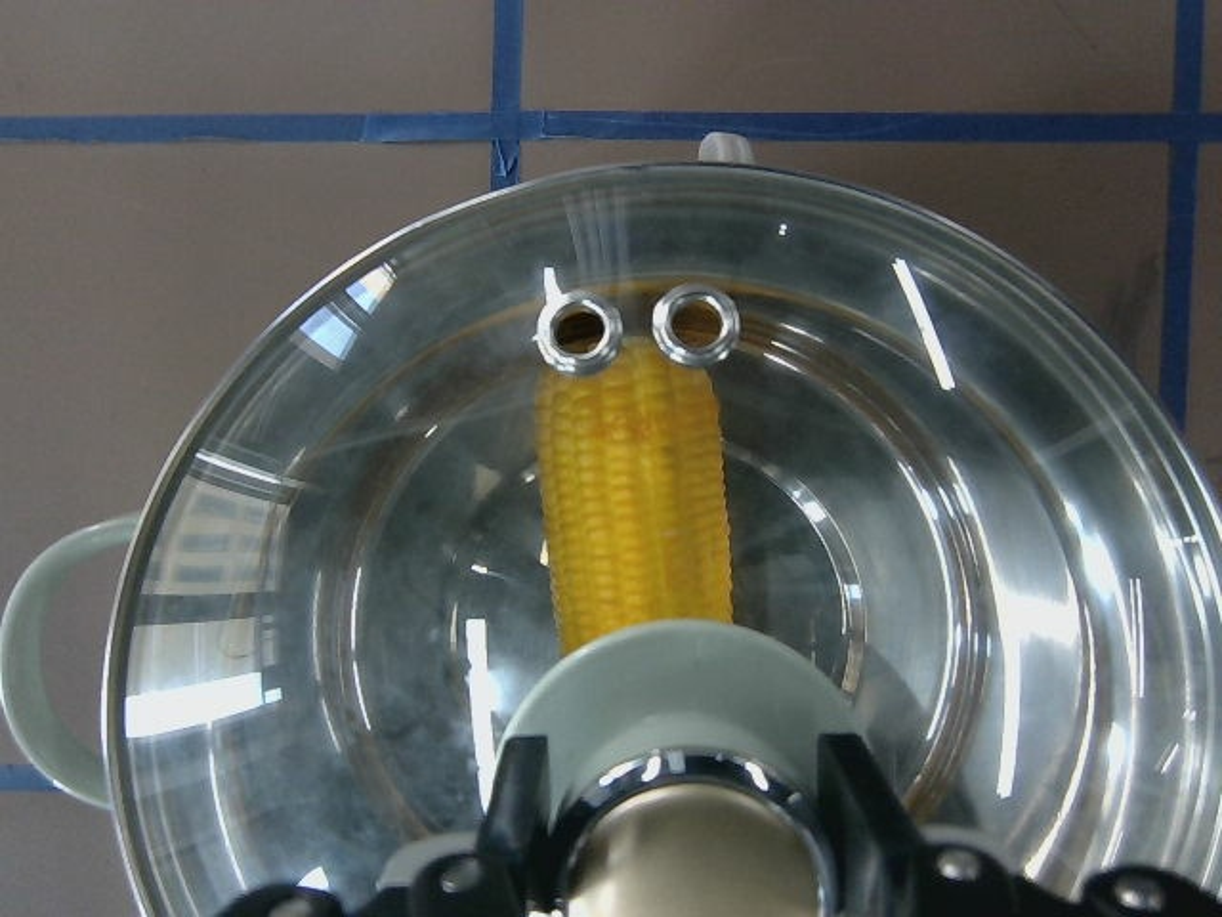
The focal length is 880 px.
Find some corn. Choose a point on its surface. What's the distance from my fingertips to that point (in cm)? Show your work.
Where the fingertips would meet: at (682, 784), depth ≈ 16.0 cm
Corn: at (631, 434), depth ≈ 22.5 cm
Ahead = object depth − fingertip depth = 22.5 − 16.0 = 6.5 cm
Right of the fingertips ≈ -0.9 cm
Down from the fingertips ≈ -6.5 cm
Straight-line distance = √(ahead² + right² + down²) = √(6.5² + (-0.9)² + (-6.5)²) = 9.2 cm
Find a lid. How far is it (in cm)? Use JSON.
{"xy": [974, 520], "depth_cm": 23.8}
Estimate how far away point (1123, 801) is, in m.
0.207
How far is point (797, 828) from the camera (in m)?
0.135
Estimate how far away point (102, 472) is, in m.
0.321
